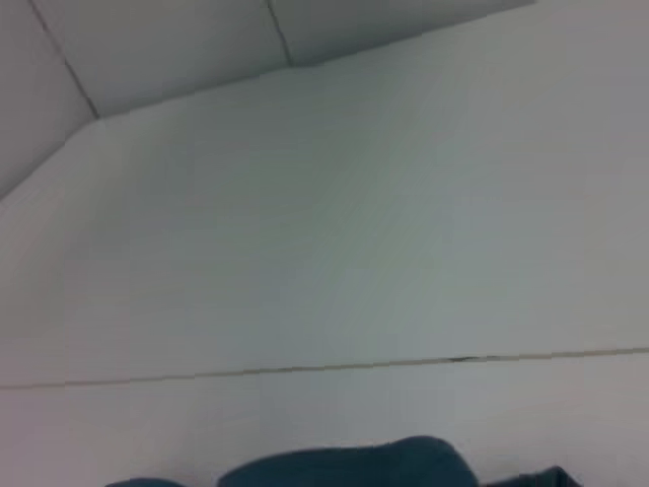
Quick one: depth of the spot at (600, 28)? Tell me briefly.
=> The spot at (600, 28) is at a depth of 623 millimetres.
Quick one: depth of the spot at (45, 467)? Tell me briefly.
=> The spot at (45, 467) is at a depth of 392 millimetres.
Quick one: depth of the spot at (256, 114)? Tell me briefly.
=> The spot at (256, 114) is at a depth of 792 millimetres.
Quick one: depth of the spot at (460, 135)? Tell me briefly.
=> The spot at (460, 135) is at a depth of 548 millimetres.
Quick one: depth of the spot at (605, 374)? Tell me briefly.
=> The spot at (605, 374) is at a depth of 299 millimetres.
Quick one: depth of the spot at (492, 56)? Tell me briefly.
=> The spot at (492, 56) is at a depth of 668 millimetres.
